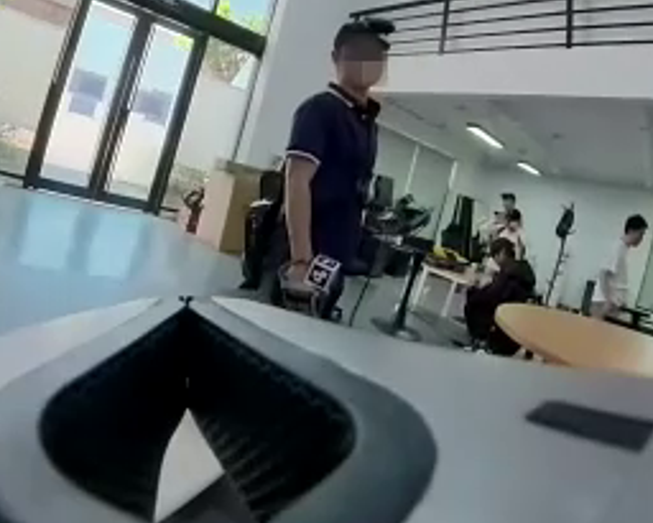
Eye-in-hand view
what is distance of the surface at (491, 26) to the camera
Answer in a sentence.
The surface at (491, 26) appears at a camera distance of 393.6 cm.
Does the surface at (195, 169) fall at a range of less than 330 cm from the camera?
No.
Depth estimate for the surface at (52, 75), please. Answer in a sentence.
The estimated depth of the surface at (52, 75) from the camera is 295.2 cm.
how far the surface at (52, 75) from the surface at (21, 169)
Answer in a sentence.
Measured point to point, the surface at (52, 75) and the surface at (21, 169) are 113.4 cm apart.
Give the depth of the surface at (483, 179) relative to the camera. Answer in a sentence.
The range from the camera to the surface at (483, 179) is 794.3 cm.
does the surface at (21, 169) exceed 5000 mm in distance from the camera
No.
